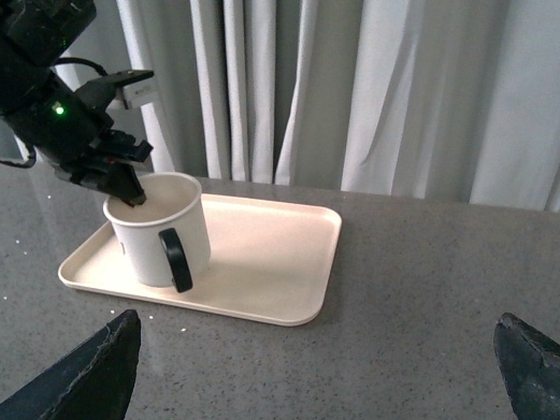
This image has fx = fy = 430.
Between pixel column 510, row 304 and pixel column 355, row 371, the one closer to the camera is pixel column 355, row 371.
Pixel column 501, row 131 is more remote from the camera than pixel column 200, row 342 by 15.6 cm.
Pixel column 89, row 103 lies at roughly 36.5 cm from the camera.
